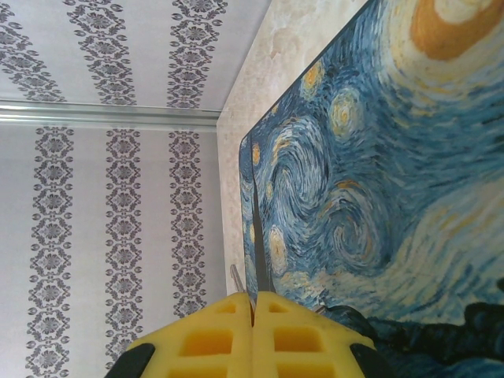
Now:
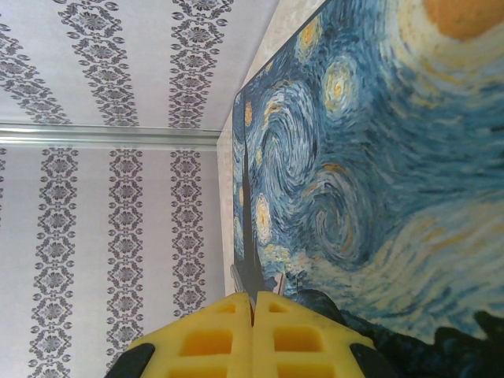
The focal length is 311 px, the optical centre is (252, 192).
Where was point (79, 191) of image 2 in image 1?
[76, 172]
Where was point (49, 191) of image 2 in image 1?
[44, 171]
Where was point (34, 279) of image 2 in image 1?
[30, 260]
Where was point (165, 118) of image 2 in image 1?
[164, 97]
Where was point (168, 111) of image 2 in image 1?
[167, 89]
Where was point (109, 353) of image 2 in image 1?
[108, 334]
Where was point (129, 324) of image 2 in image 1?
[128, 306]
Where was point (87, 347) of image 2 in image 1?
[86, 329]
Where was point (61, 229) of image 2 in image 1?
[57, 210]
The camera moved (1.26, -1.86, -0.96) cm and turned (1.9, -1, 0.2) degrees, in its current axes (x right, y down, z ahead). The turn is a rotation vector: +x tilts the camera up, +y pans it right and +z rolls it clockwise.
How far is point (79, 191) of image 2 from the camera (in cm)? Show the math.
Match in image 1: (76, 172)
Lens distortion: small
Without the rotation = (76, 172) rotated by (-1.9, 1, -0.2) degrees = (83, 183)
Disparity in y = 183 − 191 = -8 px, too small to triangulate
Estimated depth ≈ 66.6 cm
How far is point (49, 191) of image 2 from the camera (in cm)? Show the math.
Match in image 1: (44, 171)
Lens distortion: small
Without the rotation = (44, 171) rotated by (-1.9, 1, -0.2) degrees = (52, 182)
Disparity in y = 182 − 191 = -9 px, too small to triangulate
Estimated depth ≈ 64.9 cm
